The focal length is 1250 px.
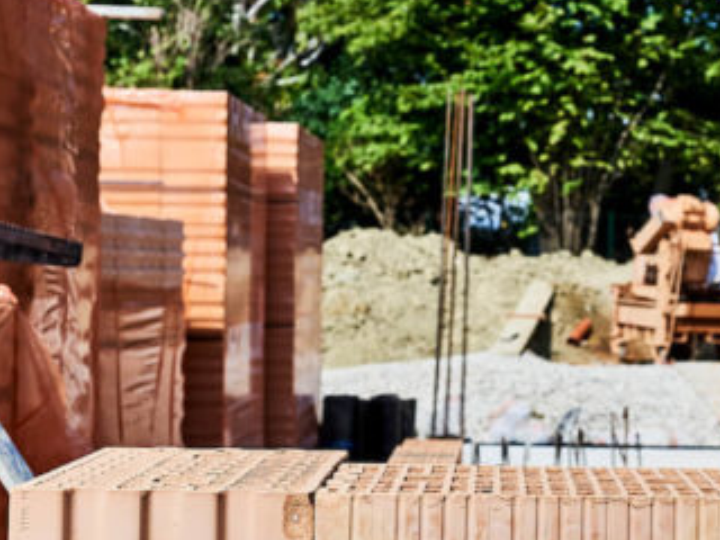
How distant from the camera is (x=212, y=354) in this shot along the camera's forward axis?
6.40 metres

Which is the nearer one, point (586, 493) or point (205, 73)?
point (586, 493)

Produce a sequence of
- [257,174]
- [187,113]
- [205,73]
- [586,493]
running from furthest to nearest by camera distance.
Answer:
[205,73] → [257,174] → [187,113] → [586,493]

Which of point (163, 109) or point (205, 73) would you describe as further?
point (205, 73)

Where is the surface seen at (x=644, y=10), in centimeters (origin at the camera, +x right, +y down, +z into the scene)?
(530, -489, 2281)

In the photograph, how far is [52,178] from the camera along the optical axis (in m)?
4.28

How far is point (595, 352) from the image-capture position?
1792 cm

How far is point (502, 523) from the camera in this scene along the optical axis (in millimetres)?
1682

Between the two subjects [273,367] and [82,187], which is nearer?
[82,187]

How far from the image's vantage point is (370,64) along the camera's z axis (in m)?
25.2

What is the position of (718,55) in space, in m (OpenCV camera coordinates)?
(6.66, -4.03, 22.54)

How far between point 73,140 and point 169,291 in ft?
3.93

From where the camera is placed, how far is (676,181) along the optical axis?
26554 mm

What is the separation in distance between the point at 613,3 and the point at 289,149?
15375 mm

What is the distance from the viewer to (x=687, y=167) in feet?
77.0

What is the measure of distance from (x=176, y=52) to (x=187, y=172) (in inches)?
691

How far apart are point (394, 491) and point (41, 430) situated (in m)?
2.01

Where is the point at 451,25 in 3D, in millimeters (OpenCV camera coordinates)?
(1694, -4556, 23248)

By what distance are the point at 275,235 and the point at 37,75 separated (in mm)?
3686

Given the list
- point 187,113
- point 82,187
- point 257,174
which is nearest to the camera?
point 82,187

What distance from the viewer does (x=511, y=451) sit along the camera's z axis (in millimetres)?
8921

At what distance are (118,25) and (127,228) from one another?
2010cm

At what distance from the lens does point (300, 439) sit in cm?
830
